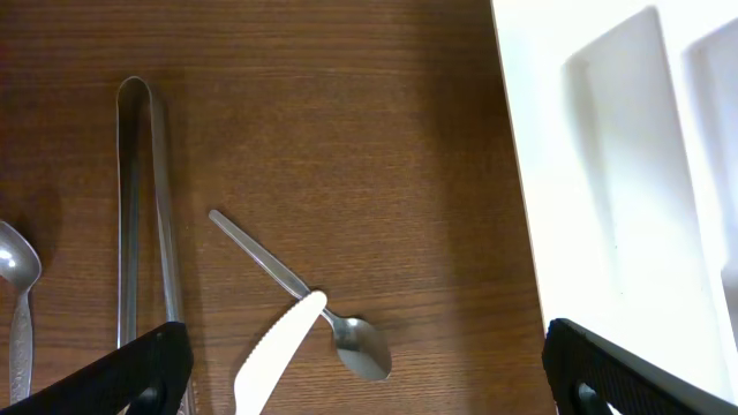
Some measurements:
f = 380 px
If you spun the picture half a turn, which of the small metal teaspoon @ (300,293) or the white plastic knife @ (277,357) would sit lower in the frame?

The small metal teaspoon

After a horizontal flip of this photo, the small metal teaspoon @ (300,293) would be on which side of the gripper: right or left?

Right

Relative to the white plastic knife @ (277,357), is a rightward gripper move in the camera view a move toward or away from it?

Away from

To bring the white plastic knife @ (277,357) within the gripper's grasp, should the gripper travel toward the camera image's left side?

Yes

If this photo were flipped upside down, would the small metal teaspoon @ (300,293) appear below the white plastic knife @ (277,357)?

Yes

